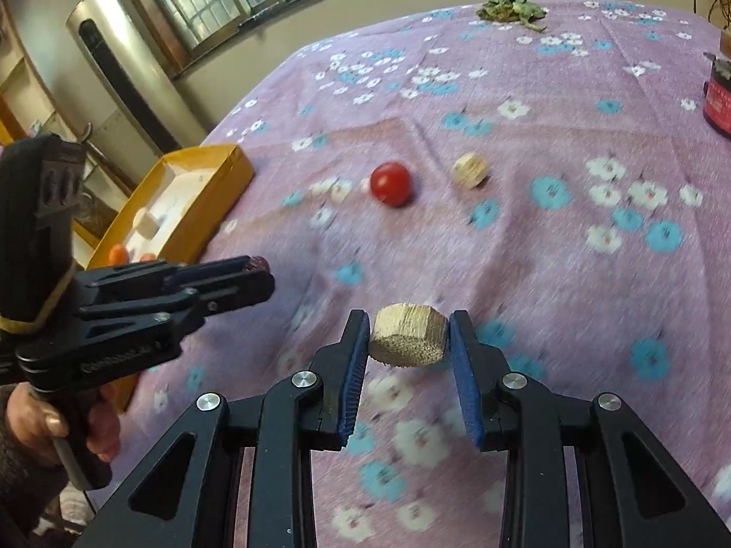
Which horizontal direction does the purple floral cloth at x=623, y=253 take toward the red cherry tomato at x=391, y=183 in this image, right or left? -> left
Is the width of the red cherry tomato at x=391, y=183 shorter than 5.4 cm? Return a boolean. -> true
